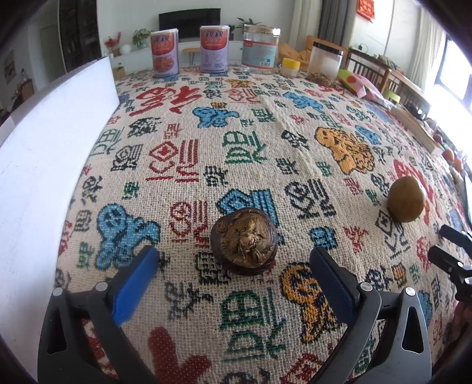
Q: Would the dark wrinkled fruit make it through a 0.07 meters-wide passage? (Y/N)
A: Y
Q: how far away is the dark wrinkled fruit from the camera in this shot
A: approximately 0.095 meters
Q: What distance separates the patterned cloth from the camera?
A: approximately 0.215 meters
